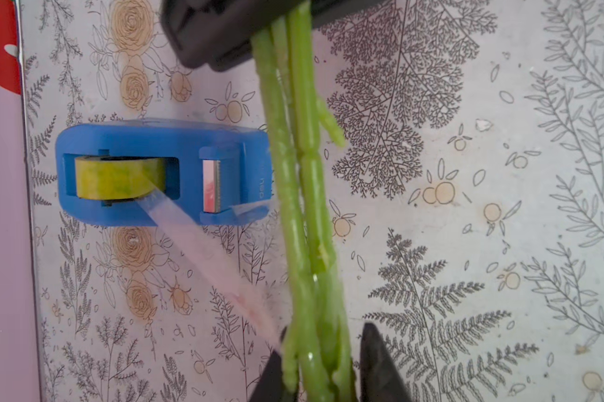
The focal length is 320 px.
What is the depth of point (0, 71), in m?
0.251
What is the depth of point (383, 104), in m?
0.166
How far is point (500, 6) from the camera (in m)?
0.146
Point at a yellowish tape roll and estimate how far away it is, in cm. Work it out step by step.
Location: (107, 179)
Opposite edges: (119, 199), (120, 158)
Size in the image = √((120 − 119)² + (199 − 158)²) = 41 px
Physical size ≈ 2.0 cm
Depth = focal length × physical size ÷ size in the image = 320 × 2.0 ÷ 41 = 15.6 cm
